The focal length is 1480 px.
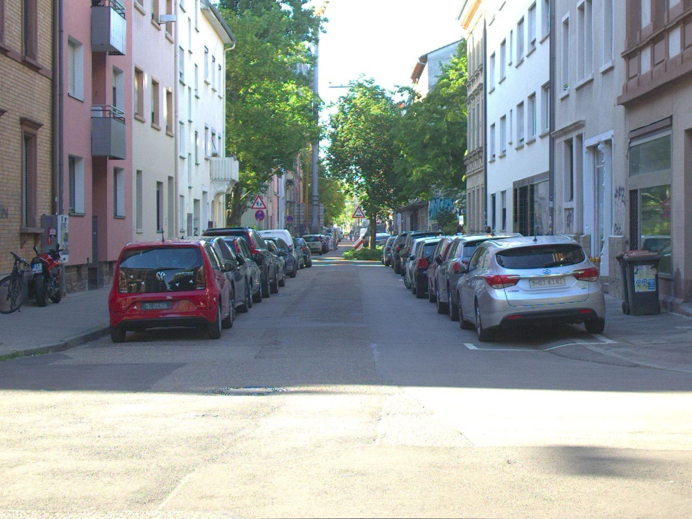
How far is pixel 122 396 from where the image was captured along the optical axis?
13.8m

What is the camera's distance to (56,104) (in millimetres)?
31279

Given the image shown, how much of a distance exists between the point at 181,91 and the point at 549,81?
45.2 feet

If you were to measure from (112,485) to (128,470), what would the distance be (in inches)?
19.3

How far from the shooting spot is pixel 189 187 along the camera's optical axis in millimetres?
53540

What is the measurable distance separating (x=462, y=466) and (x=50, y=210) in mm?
22334

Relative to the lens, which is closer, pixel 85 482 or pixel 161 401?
pixel 85 482

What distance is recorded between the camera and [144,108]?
4276cm

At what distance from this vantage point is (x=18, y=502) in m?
8.35

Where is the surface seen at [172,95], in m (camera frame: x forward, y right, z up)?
(49.38, -5.76, 5.41)

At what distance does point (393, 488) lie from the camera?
864 centimetres

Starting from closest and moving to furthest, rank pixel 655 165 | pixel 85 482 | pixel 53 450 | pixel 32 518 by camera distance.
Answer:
pixel 32 518
pixel 85 482
pixel 53 450
pixel 655 165

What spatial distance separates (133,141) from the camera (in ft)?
126

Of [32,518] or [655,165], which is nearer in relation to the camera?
[32,518]

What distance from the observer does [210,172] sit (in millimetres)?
61340

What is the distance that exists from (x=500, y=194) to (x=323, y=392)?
46818mm

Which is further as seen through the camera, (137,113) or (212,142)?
(212,142)

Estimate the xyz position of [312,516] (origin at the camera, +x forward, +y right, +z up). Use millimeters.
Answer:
(7944, -180, -1367)

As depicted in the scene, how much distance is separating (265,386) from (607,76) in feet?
67.5

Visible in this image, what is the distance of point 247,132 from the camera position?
78553 mm

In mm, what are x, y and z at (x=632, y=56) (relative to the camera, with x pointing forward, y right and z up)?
(30395, 5896, 4163)

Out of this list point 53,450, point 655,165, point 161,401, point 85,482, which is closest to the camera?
point 85,482

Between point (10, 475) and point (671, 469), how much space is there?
4176 mm
